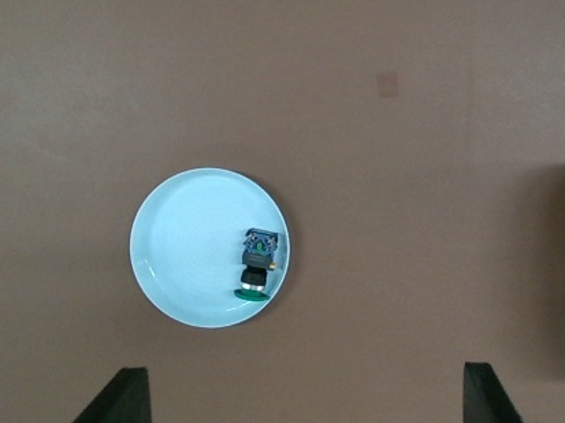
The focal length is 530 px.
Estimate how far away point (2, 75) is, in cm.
62.4
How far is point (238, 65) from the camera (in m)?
0.62
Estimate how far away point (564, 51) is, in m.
0.61
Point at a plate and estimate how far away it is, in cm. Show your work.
Position in the image: (192, 222)
Opposite edges: (130, 248), (289, 248)
Size in pixels = 289 − 130 = 159 px
Real size ≈ 18.4 cm
Depth = focal length × real size / size in pixels = 530 × 18.4 / 159 = 61.3 cm
